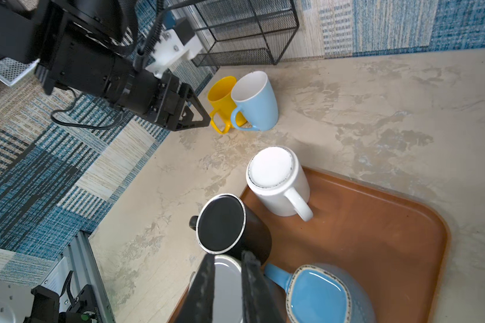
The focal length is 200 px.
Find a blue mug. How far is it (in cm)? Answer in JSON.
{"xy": [253, 98], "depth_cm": 38.4}
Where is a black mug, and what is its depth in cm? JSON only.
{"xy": [232, 231], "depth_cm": 25.5}
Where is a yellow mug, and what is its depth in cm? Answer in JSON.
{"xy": [220, 100], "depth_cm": 44.9}
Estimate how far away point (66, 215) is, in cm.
60.2
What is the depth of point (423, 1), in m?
0.344
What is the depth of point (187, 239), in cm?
40.7
